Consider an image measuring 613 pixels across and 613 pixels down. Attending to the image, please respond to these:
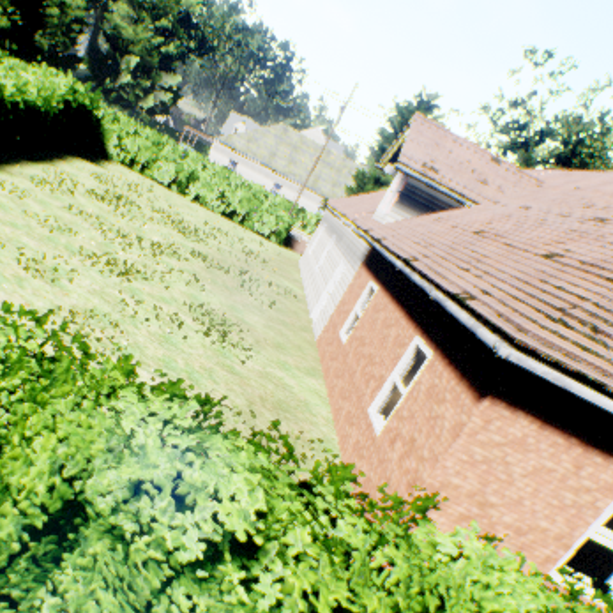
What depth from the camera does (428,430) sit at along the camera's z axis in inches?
310

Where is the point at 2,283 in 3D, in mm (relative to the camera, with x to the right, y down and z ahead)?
(-5489, -426, 9575)

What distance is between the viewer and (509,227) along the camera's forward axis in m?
13.2

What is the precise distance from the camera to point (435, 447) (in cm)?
744

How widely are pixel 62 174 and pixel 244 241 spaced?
33.6 feet

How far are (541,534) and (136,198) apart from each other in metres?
21.9

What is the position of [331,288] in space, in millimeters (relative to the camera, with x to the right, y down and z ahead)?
(715, -519, 19835)

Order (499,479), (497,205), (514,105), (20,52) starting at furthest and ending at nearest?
1. (20,52)
2. (514,105)
3. (497,205)
4. (499,479)

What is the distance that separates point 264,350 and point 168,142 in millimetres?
39418

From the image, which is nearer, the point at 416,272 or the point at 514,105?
the point at 416,272

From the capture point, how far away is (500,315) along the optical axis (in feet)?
24.6

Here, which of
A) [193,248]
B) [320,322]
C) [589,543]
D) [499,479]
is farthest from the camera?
[193,248]

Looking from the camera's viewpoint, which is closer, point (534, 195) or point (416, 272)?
point (416, 272)

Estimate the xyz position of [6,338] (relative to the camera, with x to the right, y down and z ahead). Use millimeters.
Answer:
(-2080, 215, 3638)

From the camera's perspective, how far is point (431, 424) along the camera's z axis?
25.8ft

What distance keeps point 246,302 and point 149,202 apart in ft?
36.0

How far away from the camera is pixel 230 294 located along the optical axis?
17.5 metres

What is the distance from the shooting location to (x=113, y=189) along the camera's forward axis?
23.9m

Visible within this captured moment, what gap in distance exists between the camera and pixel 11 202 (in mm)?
14576

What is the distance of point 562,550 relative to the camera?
7540 mm

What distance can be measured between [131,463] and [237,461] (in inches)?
26.5

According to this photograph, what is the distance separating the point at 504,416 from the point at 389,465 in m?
1.99

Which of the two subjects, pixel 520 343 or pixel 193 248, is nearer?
pixel 520 343
